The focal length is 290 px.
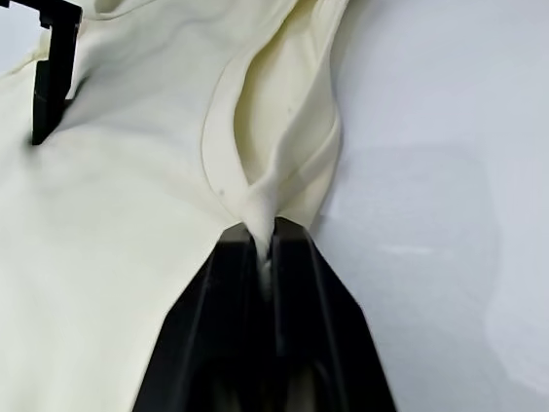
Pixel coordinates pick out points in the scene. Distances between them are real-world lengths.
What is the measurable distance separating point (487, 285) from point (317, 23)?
13.4 cm

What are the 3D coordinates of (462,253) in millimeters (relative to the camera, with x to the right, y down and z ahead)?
(57, 14, 86)

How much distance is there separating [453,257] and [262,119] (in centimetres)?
8.8

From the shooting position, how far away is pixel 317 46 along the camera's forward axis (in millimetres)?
139

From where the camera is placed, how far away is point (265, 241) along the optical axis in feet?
0.271

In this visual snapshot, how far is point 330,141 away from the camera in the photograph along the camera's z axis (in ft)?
0.368

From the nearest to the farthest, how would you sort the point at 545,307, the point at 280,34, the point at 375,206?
the point at 545,307, the point at 375,206, the point at 280,34

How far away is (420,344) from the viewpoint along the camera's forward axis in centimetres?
7.9

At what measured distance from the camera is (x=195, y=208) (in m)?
0.114

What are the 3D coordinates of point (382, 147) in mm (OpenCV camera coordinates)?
(41, -22, 111)

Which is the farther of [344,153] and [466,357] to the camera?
[344,153]

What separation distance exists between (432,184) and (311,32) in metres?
0.097

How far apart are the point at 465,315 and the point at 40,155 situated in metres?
0.226

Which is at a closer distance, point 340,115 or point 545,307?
point 545,307

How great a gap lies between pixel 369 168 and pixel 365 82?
0.043 meters

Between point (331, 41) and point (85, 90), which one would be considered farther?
point (85, 90)

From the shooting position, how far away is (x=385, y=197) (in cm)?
10.2

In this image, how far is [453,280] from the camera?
84 millimetres

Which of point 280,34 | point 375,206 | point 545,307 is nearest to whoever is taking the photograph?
point 545,307

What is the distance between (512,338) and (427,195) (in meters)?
0.047

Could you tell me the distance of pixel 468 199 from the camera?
92 millimetres

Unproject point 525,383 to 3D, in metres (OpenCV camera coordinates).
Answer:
(0.062, 0.044, 0.068)

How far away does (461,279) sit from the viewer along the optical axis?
3.27 inches
